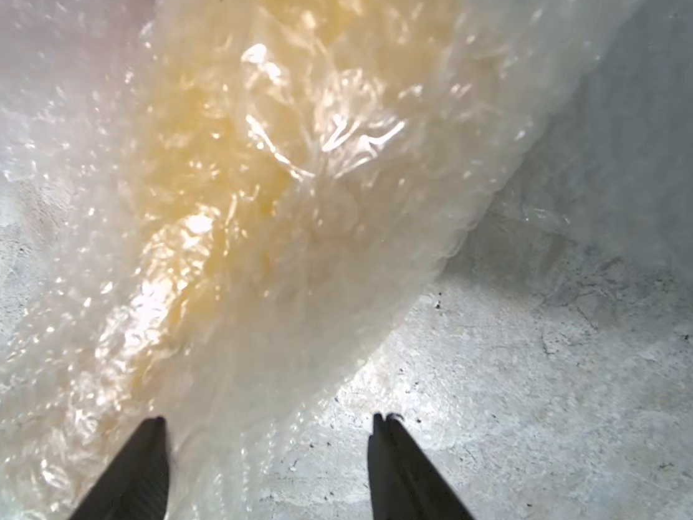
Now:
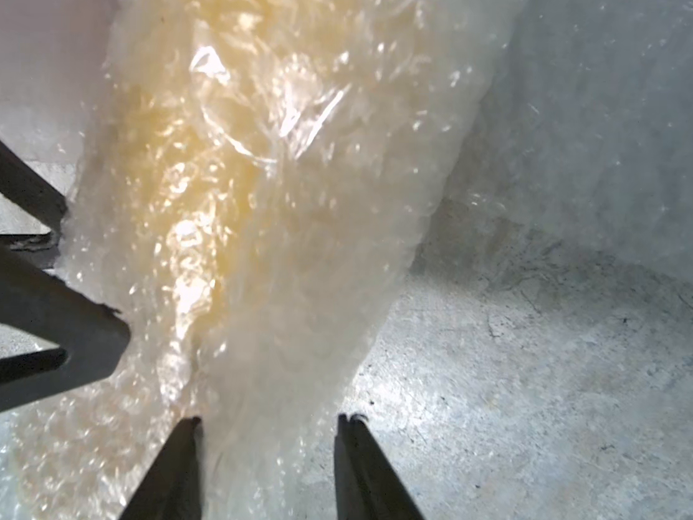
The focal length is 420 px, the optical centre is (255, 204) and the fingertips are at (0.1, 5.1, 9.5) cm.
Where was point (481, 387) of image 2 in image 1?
[534, 405]
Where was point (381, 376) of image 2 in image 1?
[428, 394]
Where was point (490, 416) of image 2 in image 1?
[543, 434]
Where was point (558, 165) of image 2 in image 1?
[621, 182]
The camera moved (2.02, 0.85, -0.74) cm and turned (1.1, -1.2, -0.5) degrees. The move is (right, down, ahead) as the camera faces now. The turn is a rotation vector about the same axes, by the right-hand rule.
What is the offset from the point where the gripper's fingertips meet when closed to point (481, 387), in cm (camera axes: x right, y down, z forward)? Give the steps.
Same point in image 1: (534, 405)
Lens distortion: small
With the camera's turn undone = (534, 405) rotated by (-1.1, 1.2, 0.5) degrees = (548, 421)
Parallax in x = 548 - 481 = 67 px
Pixels from centre = 548 - 255 = 293 px
Depth = (focal length × move right - pixels from centre × move ahead) / parallax = (420 × 2.02 - 293 × (-0.74)) / 67 = (848.4 - (-216.82)) / 67 = 1065.22 / 67 = 15.9 cm
Right of the camera ≈ 8.6 cm
Down from the camera ≈ 6.4 cm
From the fingertips = (right, down, depth) - fingertips = (8.6, 6.4, 15.9) - (0.1, 5.1, 9.5) = (8.5, 1.3, 6.4) cm
Between the fingers? no
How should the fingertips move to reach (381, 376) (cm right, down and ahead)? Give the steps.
Same point in image 1: (428, 394)
Lens distortion: small
With the camera's turn undone = (428, 394) rotated by (-1.1, 1.2, 0.5) degrees = (438, 407)
Parallax in x = 438 - 381 = 57 px
Pixels from centre = 438 - 255 = 183 px
Depth = (focal length × move right - pixels from centre × move ahead) / parallax = (420 × 2.02 - 183 × (-0.74)) / 57 = (848.4 - (-135.42)) / 57 = 983.82 / 57 = 17.3 cm
Right of the camera ≈ 5.1 cm
Down from the camera ≈ 6.6 cm
From the fingertips = (right, down, depth) - fingertips = (5.1, 6.6, 17.3) - (0.1, 5.1, 9.5) = (5.0, 1.5, 7.8) cm
Between the fingers? no
